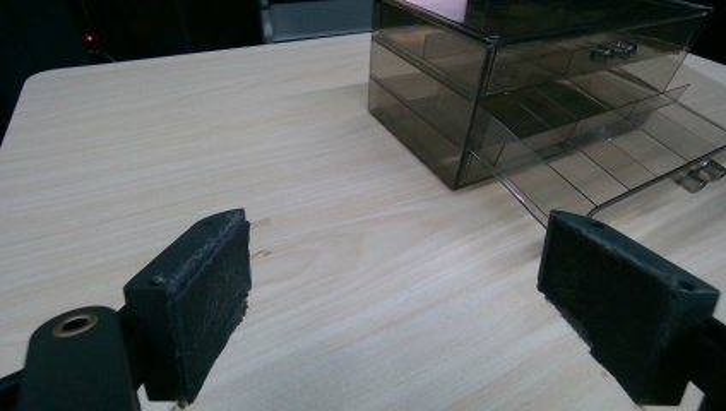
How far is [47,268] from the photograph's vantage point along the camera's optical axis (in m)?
0.213

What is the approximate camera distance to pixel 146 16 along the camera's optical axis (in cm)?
118.9

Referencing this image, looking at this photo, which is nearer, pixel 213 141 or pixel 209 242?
pixel 209 242

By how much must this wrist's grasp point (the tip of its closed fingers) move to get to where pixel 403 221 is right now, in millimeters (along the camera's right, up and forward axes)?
(18, -3, 141)

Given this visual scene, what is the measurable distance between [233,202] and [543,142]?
0.226 metres

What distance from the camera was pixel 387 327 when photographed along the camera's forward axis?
0.646 ft

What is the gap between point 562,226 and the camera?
8.9cm

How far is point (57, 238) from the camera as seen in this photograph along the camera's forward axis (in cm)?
22.9

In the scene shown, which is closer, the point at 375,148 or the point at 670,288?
the point at 670,288

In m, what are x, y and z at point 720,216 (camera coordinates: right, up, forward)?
(0.266, -0.008, 0.275)

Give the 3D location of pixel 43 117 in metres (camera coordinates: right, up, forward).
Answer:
(-0.284, 0.079, 0.328)

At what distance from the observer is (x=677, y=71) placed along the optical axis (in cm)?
32.7

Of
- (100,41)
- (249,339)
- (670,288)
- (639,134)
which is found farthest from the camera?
(100,41)

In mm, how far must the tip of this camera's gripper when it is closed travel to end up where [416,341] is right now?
102

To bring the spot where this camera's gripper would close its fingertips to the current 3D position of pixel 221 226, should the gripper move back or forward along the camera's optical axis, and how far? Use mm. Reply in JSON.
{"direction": "back", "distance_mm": 32}

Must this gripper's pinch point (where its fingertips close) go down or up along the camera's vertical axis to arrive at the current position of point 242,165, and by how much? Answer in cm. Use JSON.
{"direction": "up", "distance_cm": 3.9}

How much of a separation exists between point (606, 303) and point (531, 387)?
12.3 centimetres

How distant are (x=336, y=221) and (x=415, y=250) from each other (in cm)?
5.6

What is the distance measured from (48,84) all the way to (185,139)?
18.7 cm

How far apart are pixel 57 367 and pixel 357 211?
0.214 m

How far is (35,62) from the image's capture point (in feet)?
3.584

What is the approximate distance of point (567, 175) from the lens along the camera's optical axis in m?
0.302

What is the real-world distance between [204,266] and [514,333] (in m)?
0.178

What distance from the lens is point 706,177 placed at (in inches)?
9.50

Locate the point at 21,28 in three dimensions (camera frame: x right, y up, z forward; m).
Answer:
(-0.958, 0.498, 1.038)

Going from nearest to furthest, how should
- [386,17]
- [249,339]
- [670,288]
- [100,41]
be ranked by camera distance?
[670,288]
[249,339]
[386,17]
[100,41]

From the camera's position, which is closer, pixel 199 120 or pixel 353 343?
pixel 353 343
